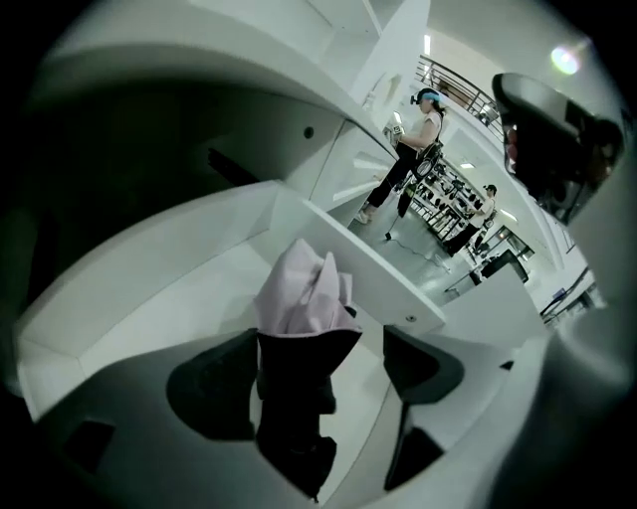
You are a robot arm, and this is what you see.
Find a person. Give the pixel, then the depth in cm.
413,150, 101.3 cm
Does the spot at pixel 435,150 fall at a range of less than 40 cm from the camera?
Nope.
